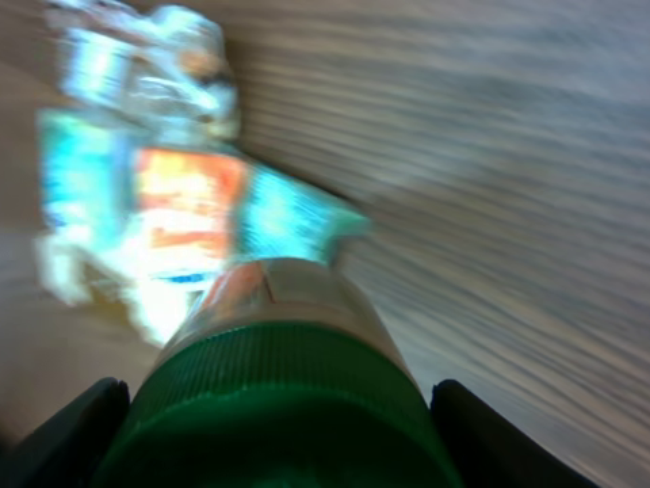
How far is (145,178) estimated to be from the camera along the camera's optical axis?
0.688 feet

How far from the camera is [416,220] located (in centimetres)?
23.8

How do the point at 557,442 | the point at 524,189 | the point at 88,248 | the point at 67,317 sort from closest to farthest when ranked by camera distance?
the point at 524,189, the point at 557,442, the point at 88,248, the point at 67,317

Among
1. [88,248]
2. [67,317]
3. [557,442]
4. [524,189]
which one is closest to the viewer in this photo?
[524,189]

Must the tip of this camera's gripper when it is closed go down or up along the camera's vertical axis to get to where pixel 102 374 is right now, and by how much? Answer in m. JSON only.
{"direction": "down", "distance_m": 0.075}

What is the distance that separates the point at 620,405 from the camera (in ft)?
0.736

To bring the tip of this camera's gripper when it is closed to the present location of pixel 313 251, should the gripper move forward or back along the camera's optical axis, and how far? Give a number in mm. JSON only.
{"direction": "forward", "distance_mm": 130}

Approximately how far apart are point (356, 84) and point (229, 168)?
81mm

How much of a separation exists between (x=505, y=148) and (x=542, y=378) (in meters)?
0.119

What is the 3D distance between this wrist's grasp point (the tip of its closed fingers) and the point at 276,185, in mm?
151

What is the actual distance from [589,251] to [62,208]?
28.2 cm

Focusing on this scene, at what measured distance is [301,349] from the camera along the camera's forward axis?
0.075 meters

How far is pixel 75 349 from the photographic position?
0.359m

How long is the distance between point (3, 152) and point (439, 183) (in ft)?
1.128

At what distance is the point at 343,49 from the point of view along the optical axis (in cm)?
23.2

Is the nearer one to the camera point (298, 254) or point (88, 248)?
point (298, 254)

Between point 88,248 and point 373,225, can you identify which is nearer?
point 373,225

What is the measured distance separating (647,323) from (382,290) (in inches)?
4.84

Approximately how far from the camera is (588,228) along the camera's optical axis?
0.212m

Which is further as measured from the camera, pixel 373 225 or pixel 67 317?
pixel 67 317

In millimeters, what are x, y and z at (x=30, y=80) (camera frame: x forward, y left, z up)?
(313, 223, 124)

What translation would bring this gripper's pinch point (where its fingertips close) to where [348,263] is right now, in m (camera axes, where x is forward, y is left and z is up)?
(0.162, -0.021, 0.023)

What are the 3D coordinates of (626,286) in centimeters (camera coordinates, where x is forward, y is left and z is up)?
(21.2, -13.8, -2.0)

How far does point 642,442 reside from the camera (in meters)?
0.224

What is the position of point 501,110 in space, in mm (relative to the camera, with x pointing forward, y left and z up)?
(214, -83, 63)

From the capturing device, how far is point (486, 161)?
22.1 centimetres

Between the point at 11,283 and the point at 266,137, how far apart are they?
28.9 cm
